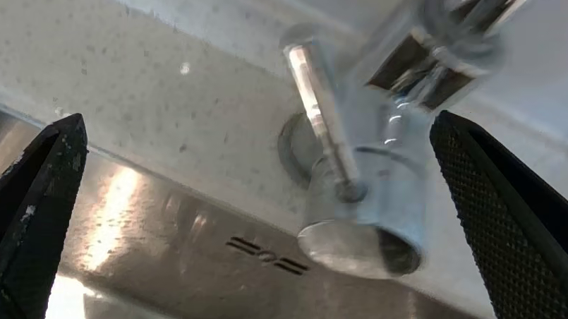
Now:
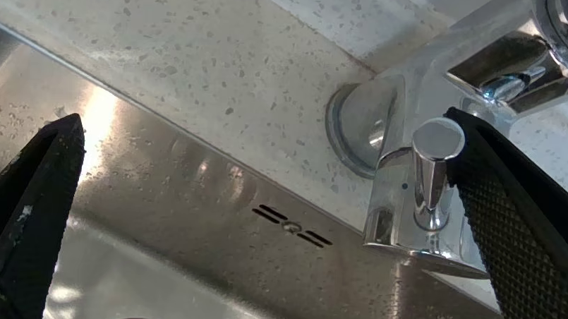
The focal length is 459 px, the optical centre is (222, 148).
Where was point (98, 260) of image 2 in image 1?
out of view
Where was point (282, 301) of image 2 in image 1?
out of view
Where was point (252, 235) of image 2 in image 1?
[235, 271]
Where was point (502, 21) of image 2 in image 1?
[392, 32]
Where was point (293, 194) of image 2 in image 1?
[254, 220]
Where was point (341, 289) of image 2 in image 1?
out of view
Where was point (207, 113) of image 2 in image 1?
[163, 152]
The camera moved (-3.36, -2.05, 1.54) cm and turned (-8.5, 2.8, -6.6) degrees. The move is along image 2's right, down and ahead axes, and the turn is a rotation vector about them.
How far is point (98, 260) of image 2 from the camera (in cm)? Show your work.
Same point in image 1: out of view, so can't triangulate
Depth ~ 41.2 cm
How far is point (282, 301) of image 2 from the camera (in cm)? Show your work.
Same point in image 1: out of view, so can't triangulate
Depth ~ 39.1 cm
